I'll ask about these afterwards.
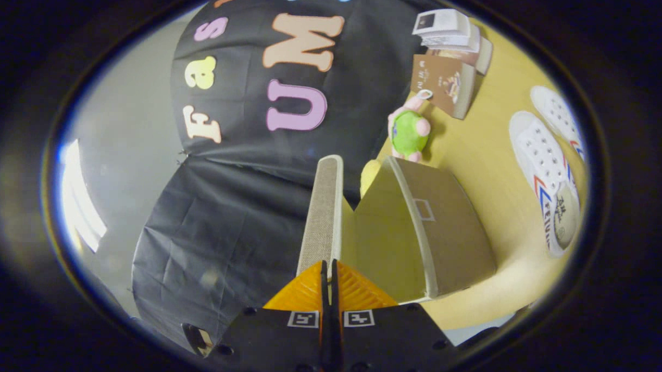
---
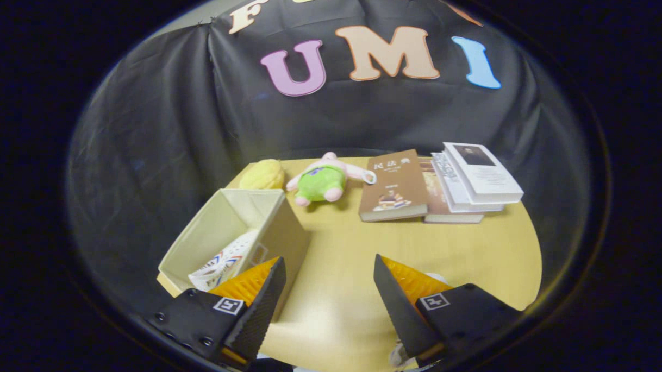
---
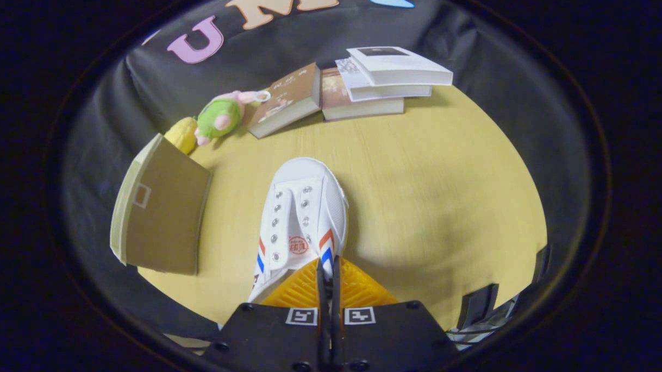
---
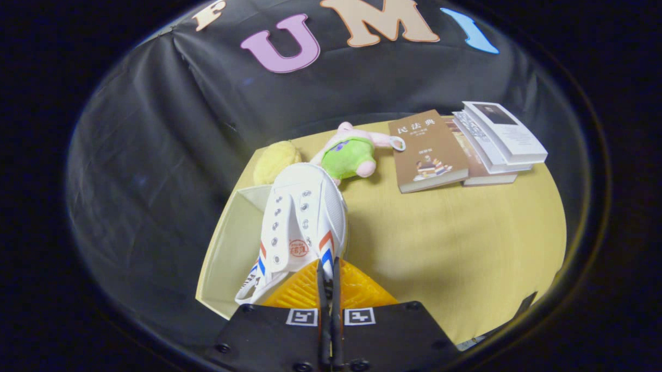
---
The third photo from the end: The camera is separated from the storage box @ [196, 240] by 29.6 cm.
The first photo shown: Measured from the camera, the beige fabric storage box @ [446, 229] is 19.5 cm away.
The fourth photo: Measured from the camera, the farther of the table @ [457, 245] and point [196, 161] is point [196, 161].
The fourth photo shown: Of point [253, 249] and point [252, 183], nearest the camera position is point [253, 249].
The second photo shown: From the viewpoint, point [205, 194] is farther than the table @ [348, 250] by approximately 46.9 cm.
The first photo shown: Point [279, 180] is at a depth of 111.5 cm.
